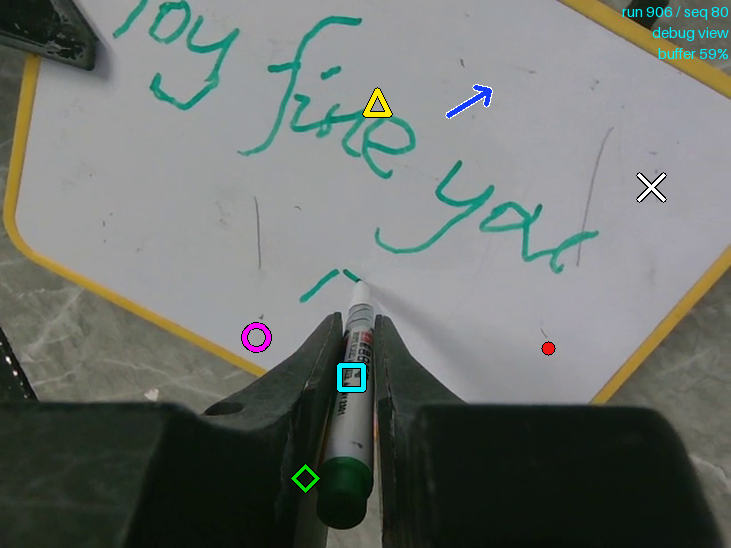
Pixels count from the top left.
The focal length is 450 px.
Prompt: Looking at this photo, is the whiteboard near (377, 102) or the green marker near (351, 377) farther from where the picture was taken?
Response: The whiteboard.

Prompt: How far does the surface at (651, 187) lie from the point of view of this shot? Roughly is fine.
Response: 18 cm.

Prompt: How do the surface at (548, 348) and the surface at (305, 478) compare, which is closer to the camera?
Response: The surface at (305, 478).

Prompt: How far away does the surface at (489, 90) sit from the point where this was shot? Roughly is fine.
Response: 17 cm.

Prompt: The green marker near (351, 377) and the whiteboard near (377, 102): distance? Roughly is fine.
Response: 12 cm.

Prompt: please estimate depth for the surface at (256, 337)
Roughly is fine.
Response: 23 cm.

